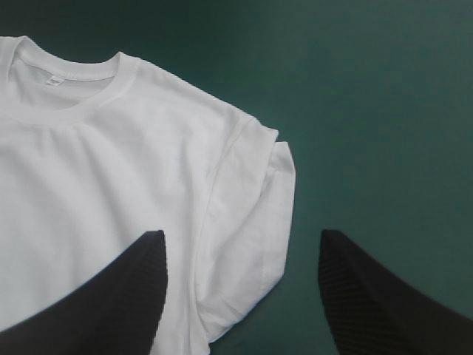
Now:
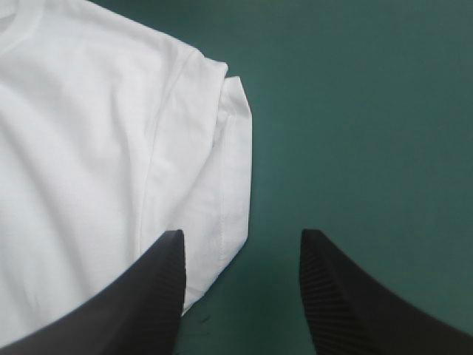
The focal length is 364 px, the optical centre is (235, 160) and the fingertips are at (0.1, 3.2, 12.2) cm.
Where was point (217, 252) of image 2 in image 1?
[258, 281]
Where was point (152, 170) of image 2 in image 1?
[210, 208]
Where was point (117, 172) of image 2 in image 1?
[181, 206]
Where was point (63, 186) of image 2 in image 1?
[135, 213]
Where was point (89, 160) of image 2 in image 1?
[159, 194]
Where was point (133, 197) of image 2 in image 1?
[193, 228]
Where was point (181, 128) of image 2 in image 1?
[236, 177]
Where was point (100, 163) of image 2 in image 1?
[168, 198]
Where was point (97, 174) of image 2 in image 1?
[165, 207]
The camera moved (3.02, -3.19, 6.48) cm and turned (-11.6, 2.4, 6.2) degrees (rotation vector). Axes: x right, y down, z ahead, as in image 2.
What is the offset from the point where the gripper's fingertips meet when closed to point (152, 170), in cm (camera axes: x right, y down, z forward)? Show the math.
Same point in image 1: (210, 208)
Lens distortion: small
Without the rotation = (210, 208) rotated by (11.6, -2.4, -6.2) degrees = (196, 137)
Shift in x = 196 - 152 = 44 px
Pixels from centre = 196 - 235 = -39 px
Depth = (focal length * move right - pixels from centre * move ahead) / shift = (364 * 3.02 - (-39) * 6.48) / 44 = (1099.28 - (-252.72)) / 44 = 1352 / 44 = 30.7 cm
Right of the camera = (x - centre x) * depth / focal length = (152 - 235) * 30.7 / 364 = -7.0 cm
Down from the camera = (y - centre y) * depth / focal length = (170 - 160) * 30.7 / 364 = 0.8 cm
From the fingertips = (right, down, depth) - fingertips = (-7.0, 0.8, 30.7) - (0.1, 3.2, 12.2) = (-7.1, -2.4, 18.5) cm
Between the fingers? no
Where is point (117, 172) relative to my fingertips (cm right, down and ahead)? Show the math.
Same point in image 1: (181, 206)
Lens distortion: small
Without the rotation = (181, 206) rotated by (11.6, -2.4, -6.2) degrees = (167, 139)
Shift in x = 167 - 117 = 50 px
Pixels from centre = 167 - 235 = -68 px
Depth = (focal length * move right - pixels from centre * move ahead) / shift = (364 * 3.02 - (-68) * 6.48) / 50 = (1099.28 - (-440.64)) / 50 = 1539.92 / 50 = 30.8 cm
Right of the camera = (x - centre x) * depth / focal length = (117 - 235) * 30.8 / 364 = -10.0 cm
Down from the camera = (y - centre y) * depth / focal length = (172 - 160) * 30.8 / 364 = 1.0 cm
From the fingertips = (right, down, depth) - fingertips = (-10.0, 1.0, 30.8) - (0.1, 3.2, 12.2) = (-10.1, -2.2, 18.6) cm
Between the fingers? no
